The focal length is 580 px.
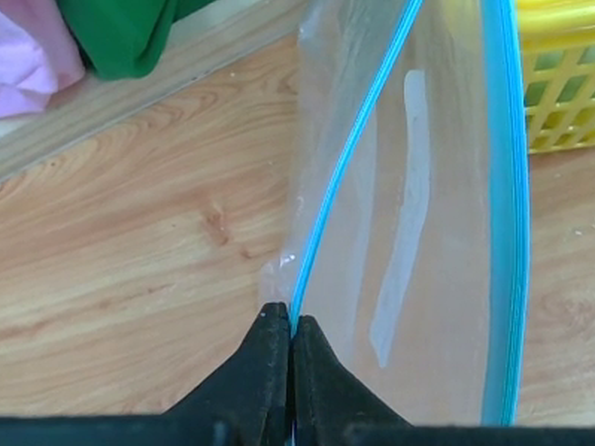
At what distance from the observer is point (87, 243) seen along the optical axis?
1.460 feet

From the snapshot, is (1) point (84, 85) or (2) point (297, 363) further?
(1) point (84, 85)

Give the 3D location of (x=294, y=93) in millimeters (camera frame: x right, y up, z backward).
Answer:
(-2, 95, -436)

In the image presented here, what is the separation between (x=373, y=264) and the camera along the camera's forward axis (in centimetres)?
38.6

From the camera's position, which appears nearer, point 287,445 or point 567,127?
point 287,445

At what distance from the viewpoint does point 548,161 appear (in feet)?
1.28

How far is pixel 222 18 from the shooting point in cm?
40.3

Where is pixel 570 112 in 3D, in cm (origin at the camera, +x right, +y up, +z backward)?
(13.5, 5.5, -29.1)

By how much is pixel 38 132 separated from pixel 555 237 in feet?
1.22

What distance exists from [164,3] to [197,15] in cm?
2.3

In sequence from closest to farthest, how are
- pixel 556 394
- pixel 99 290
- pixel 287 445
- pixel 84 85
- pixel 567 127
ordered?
pixel 287 445 < pixel 567 127 < pixel 556 394 < pixel 84 85 < pixel 99 290

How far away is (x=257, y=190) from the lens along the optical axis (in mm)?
427

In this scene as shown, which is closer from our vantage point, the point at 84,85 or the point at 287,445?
the point at 287,445

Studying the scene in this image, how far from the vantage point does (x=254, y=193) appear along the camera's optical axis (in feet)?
1.40

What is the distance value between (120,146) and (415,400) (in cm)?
28.9

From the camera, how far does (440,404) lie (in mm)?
369

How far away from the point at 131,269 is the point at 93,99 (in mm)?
127

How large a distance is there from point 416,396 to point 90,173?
295mm

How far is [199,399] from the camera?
0.09 meters

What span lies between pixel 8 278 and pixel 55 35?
0.740 feet

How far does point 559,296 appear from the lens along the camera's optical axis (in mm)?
371

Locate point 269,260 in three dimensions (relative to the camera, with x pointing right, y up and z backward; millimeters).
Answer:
(-20, -27, -414)

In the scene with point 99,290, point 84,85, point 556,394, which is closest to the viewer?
point 556,394
